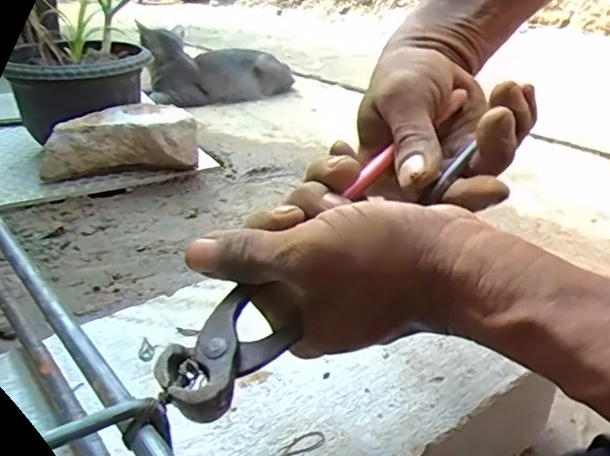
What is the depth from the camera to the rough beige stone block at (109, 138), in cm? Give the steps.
Opposite edges: (42, 147), (197, 133)
Physical span across the line of sight ≈ 22.5 cm
Span in the image = √((197 − 42)² + (147 − 133)²) = 156 px
Focal length ≈ 560 px
Depth = focal length × physical span / span in the image = 560 × 22.5 / 156 = 80.8 cm
